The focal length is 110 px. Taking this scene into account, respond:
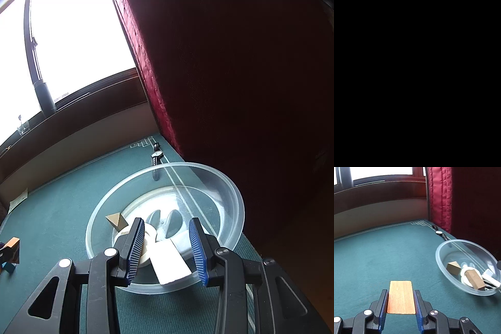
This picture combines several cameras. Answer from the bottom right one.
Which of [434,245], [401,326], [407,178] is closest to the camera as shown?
[401,326]

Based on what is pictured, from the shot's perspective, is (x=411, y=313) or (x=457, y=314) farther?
(x=457, y=314)

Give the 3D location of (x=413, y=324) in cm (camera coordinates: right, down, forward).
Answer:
(-0.2, 13.7, 16.1)

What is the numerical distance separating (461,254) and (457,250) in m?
0.02

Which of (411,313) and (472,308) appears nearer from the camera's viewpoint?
(411,313)

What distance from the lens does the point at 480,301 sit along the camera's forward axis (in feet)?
0.67

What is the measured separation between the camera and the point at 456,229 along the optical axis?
47.3 centimetres

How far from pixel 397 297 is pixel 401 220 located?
0.55 meters

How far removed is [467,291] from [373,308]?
0.19 meters

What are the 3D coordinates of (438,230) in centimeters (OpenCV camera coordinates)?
(9.9, -9.5, 48.2)

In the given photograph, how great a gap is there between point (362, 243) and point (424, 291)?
0.30 m

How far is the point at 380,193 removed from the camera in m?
0.47

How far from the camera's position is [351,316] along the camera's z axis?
0.499 ft

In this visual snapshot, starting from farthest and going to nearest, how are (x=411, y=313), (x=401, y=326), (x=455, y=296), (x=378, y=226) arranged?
1. (x=378, y=226)
2. (x=455, y=296)
3. (x=401, y=326)
4. (x=411, y=313)

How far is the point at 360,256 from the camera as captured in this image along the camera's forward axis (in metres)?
0.31

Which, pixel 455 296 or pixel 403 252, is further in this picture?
pixel 403 252

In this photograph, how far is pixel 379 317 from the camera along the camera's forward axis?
2.39 inches

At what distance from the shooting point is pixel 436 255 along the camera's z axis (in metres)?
0.28

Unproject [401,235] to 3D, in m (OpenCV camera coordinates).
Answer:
(-0.065, -0.061, 0.427)

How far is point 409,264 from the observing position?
0.966 feet

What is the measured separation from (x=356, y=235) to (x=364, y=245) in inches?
4.64

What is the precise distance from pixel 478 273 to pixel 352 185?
2.169 ft

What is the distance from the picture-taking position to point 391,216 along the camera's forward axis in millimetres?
557
